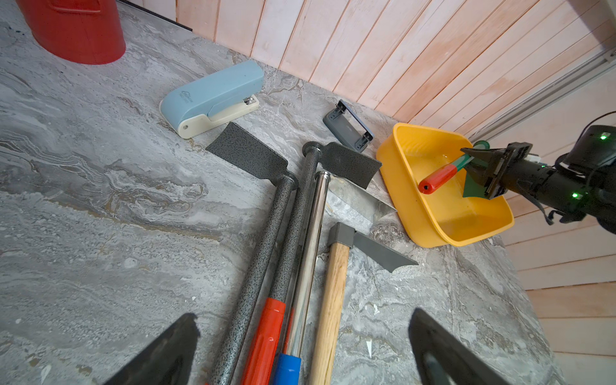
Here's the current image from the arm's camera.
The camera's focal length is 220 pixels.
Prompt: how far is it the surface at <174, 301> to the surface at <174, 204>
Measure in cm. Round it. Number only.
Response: 10

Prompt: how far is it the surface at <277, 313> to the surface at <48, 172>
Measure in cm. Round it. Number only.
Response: 27

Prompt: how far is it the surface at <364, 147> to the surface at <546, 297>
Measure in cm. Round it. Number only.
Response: 62

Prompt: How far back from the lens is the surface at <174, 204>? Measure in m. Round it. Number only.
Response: 0.26

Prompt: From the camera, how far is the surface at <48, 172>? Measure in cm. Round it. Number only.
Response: 22

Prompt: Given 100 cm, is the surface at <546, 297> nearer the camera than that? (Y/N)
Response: Y

